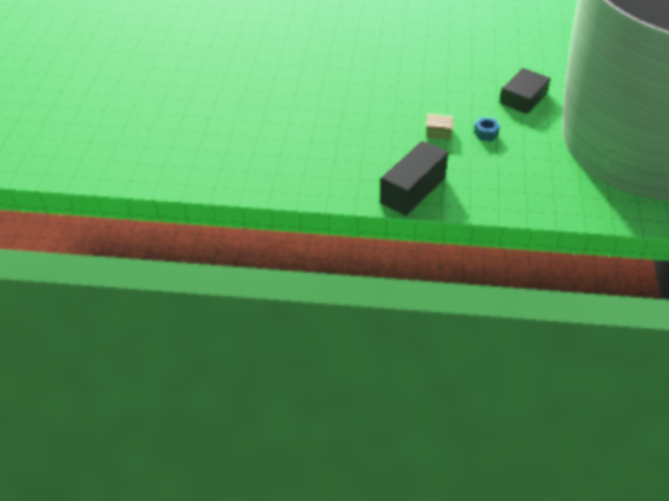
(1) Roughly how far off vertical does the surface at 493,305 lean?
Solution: 90 deg.
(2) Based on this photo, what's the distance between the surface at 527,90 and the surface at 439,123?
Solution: 12.2 cm.
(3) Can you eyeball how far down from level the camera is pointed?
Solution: 44 deg.
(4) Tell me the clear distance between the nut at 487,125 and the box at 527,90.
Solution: 4.7 cm.
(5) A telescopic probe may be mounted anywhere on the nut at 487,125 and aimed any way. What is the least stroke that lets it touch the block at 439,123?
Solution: 2.3 cm.
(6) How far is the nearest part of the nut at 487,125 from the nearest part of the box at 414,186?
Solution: 7.8 cm.
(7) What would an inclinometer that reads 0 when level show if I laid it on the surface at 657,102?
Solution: 88 deg.
